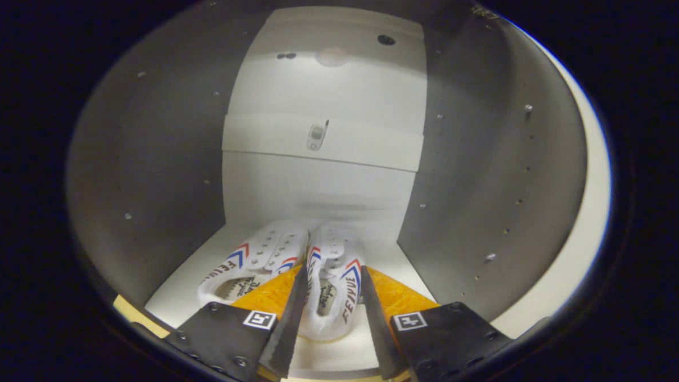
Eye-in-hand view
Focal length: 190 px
- How far into the scene is the point at (469, 183), counting from the camera? No need to be exact. Tell me briefly.
- Close to 7 inches.
- When you look at this picture and think about how far things are from the camera, which would you say is nearer, the point at (462, 83) or the point at (210, 158)? Answer in a sentence.
- The point at (462, 83) is closer to the camera.
- How much distance separates the camera from the point at (369, 176)? No need to be exact. Answer in a sentence.
- I'd estimate 12 inches.
- Checking: how far is the point at (373, 224) from my camera right now? No need to be exact. Answer in a sentence.
- I'd say 13 inches.
- Measure how far the point at (469, 183) and the point at (462, 83) are from each other. No need to be exact. Tell me briefly.
- Somewhere around 6 inches.
- Tell me the distance between the point at (371, 78) and the point at (369, 176). No need to be exact. Tell me briefly.
- Best guess: 8 inches.
- What's the straight distance from the point at (210, 158) over to the point at (375, 154)? No need to be exact. Tell me briefly.
- Around 10 inches.
